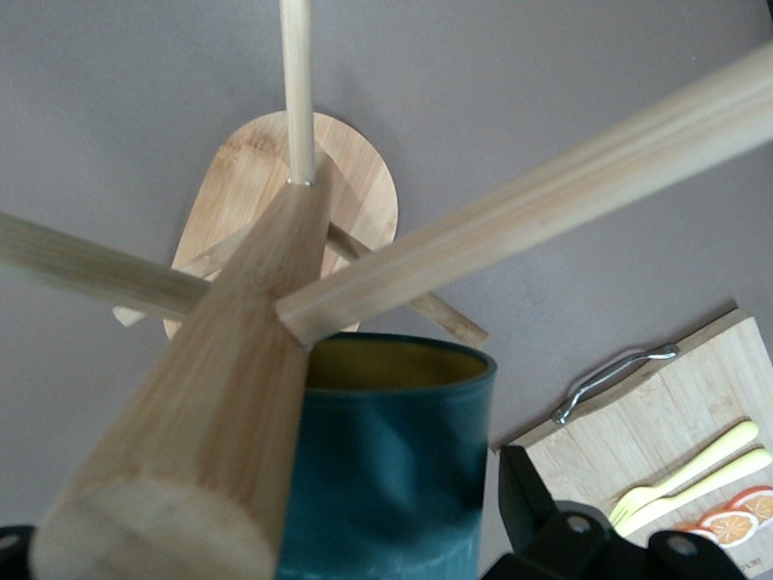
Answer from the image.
Query: Which way is the handle @ (744,431) from the gripper, left or right?
Result: Right.
Query: Sideways move to line up with the bamboo cutting board @ (640,429), please.
Result: Right 23.0 centimetres.
Query: Work out how far the gripper fingertips are from the teal cup.
Result: 5.5 centimetres.
Query: how far ahead of the gripper tips is the bamboo cutting board @ (640,429) along its axis
Result: 23.9 centimetres.
Query: what is distance of the handle @ (744,431) to the camera
Result: 41.1 centimetres.
